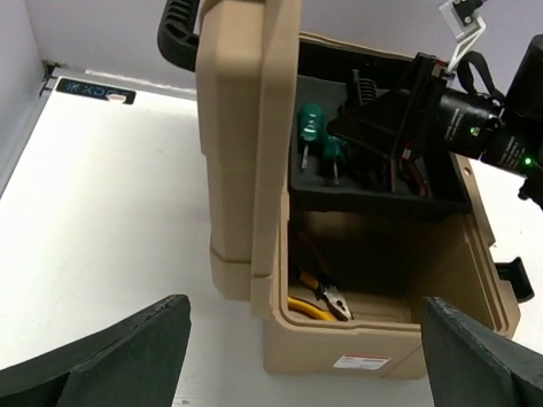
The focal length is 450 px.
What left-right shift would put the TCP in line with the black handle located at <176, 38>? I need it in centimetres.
Estimate: 10.2 cm left.

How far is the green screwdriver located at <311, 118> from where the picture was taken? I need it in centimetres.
Close to 54.7 cm.

